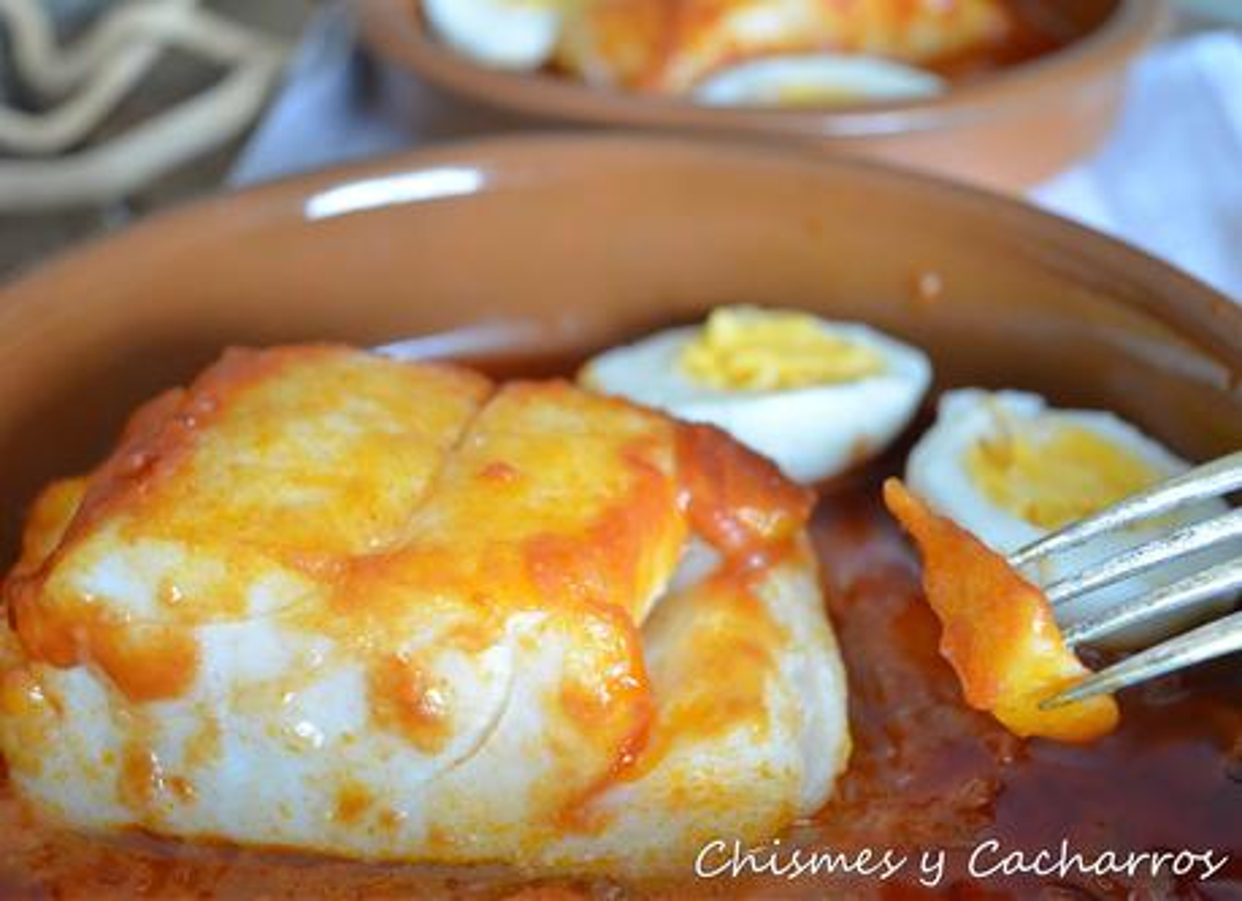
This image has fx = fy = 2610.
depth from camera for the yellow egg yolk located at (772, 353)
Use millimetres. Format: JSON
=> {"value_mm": 418}
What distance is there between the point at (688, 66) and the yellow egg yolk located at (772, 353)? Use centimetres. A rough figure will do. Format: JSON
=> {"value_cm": 13}
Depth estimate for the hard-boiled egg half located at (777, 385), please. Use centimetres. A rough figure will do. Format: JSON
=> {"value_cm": 41}
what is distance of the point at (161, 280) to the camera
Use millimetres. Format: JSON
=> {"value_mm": 413}
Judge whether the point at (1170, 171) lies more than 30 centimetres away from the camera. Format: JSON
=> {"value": true}
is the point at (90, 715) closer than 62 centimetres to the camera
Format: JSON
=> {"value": true}
